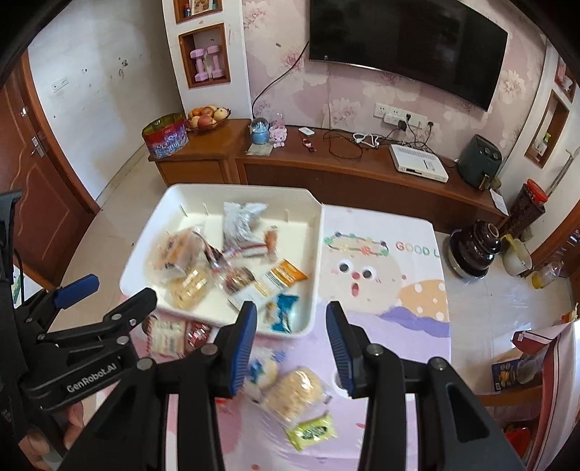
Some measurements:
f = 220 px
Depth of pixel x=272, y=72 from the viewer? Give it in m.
Looks like 0.958 meters.
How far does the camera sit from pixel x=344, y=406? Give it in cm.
Pixel x=344, y=406 sits about 26.6 centimeters away.
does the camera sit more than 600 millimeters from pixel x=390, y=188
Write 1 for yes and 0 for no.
1
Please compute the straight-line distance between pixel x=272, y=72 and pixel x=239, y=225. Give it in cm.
Roughly 113.1 centimeters.
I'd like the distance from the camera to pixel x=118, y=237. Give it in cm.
Estimated at 127.2 centimeters.
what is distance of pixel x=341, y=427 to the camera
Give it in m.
Approximately 0.246 meters.
